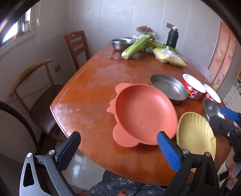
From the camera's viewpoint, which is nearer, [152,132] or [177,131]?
[177,131]

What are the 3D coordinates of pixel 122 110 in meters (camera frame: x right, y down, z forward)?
(0.005, 0.010, 0.188)

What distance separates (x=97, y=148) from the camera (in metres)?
0.147

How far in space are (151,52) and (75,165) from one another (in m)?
1.152

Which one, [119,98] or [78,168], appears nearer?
[119,98]

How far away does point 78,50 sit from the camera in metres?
0.894

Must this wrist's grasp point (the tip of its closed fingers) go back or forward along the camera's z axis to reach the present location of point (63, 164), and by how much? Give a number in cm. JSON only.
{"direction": "back", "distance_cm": 7.0}

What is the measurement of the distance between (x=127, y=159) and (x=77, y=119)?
0.417ft

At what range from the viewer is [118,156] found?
141 mm

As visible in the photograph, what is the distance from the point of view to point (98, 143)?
15.3cm

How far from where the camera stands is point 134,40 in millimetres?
650

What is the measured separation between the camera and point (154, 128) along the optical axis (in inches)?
6.90

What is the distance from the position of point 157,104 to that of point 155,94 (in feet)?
0.092

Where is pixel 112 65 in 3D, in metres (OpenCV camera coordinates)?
(-0.031, -0.165, 0.360)

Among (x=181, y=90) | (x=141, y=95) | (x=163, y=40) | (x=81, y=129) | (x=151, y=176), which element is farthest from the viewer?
(x=163, y=40)

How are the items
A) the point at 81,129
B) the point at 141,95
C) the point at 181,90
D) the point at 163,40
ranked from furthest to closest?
the point at 163,40 → the point at 181,90 → the point at 141,95 → the point at 81,129

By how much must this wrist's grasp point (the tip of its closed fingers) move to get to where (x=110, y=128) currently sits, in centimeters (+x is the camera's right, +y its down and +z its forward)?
(-1.8, 1.0, 4.5)

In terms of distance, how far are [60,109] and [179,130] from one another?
0.272m

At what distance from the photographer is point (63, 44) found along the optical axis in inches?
34.75

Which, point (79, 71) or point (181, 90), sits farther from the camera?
point (79, 71)

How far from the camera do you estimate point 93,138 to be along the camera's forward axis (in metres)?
0.158

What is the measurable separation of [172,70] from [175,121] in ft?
1.205

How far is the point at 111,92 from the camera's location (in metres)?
0.244

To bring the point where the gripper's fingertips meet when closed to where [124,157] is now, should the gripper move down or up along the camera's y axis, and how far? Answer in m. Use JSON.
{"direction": "down", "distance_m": 0.053}

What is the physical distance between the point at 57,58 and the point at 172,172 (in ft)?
4.407

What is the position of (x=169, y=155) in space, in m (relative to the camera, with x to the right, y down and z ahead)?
(0.050, 0.050, 0.073)

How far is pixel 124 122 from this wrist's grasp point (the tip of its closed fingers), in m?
0.040
